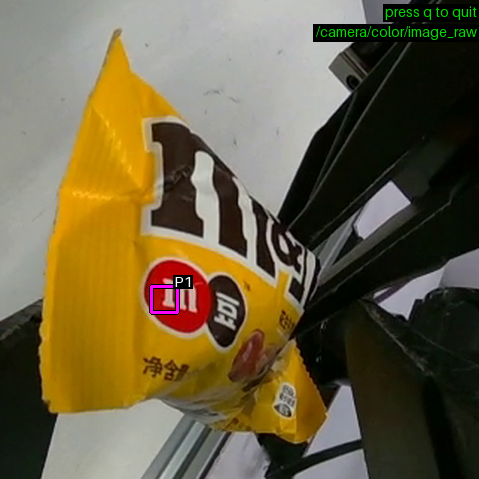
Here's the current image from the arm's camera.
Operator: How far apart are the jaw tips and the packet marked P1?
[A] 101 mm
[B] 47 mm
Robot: [B] 47 mm
